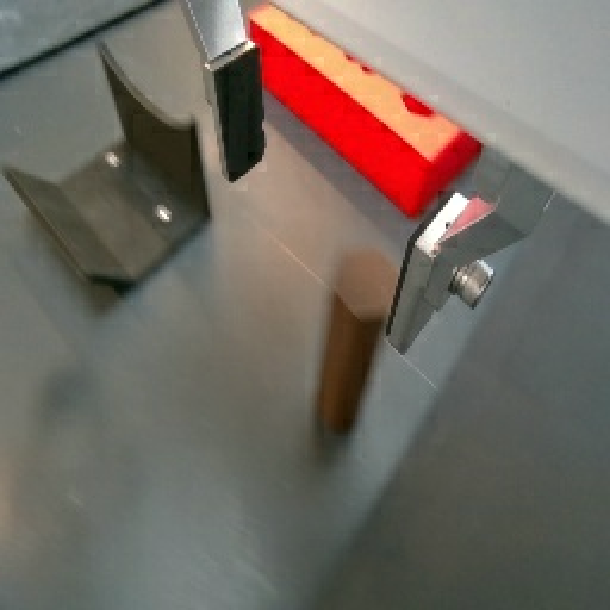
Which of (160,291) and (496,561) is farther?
(160,291)

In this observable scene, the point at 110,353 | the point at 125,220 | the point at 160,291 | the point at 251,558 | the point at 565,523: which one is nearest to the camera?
the point at 565,523

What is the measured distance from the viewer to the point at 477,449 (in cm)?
19.6

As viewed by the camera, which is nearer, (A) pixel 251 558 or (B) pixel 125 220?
(A) pixel 251 558

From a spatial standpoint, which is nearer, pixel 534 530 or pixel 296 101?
pixel 534 530

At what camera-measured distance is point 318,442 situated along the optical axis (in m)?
0.237

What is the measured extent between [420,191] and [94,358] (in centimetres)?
26.9

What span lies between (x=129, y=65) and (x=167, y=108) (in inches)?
3.29

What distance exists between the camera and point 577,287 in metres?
0.235

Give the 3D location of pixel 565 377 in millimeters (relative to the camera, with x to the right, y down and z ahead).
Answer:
(141, 29, 194)

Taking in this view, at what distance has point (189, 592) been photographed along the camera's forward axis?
199 mm

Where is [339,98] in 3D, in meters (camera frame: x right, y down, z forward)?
(0.037, -0.139, 0.333)

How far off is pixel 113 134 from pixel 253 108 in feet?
0.977

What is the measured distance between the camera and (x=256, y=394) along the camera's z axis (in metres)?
0.251

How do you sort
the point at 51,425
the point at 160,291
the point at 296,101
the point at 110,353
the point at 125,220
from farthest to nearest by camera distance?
the point at 296,101, the point at 125,220, the point at 160,291, the point at 110,353, the point at 51,425

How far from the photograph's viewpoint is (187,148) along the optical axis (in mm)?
277

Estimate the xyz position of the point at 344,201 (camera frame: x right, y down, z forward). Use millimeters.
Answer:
(42, -70, 336)

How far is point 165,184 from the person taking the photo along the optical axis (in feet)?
1.072

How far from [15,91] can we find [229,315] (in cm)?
33.1

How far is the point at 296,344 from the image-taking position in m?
0.269

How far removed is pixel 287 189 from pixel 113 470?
0.718 ft

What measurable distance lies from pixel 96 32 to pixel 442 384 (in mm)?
496

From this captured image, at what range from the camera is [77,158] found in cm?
35.0
